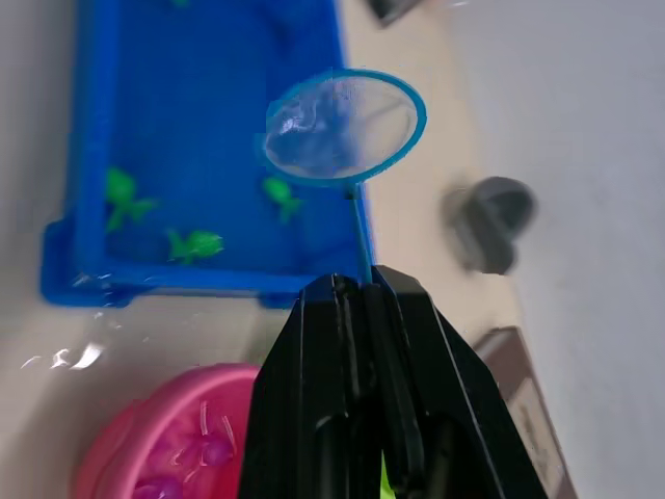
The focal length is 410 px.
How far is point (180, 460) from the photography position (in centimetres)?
21.5

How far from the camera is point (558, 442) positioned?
559mm

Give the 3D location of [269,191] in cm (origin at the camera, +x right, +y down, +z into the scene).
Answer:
(-4.9, -4.3, 31.7)

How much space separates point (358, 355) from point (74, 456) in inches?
7.98

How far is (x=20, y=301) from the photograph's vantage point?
201 millimetres

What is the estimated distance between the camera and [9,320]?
7.72 inches

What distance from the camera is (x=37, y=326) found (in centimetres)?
20.3

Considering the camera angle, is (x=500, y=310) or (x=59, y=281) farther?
(x=500, y=310)

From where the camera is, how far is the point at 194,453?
220 mm

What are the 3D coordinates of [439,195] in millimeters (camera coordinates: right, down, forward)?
(140, -67, 536)

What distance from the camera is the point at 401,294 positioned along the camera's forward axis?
74 millimetres

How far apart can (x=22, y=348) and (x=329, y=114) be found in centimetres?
18.7

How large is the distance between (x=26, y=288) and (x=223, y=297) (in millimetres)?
105

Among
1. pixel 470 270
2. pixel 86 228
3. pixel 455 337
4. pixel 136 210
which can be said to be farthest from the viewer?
pixel 470 270

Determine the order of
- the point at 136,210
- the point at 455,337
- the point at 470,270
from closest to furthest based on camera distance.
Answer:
the point at 455,337
the point at 136,210
the point at 470,270

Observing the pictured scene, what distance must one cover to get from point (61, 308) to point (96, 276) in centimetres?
6.0

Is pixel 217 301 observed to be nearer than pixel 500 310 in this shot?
Yes

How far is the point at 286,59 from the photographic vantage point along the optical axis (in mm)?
349

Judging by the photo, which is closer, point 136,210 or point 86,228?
point 86,228

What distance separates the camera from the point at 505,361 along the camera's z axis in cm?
52.2

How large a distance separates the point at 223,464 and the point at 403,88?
222mm

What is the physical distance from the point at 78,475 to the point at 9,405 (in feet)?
0.151

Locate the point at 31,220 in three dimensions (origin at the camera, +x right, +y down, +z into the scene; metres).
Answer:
(-0.159, -0.014, 0.212)
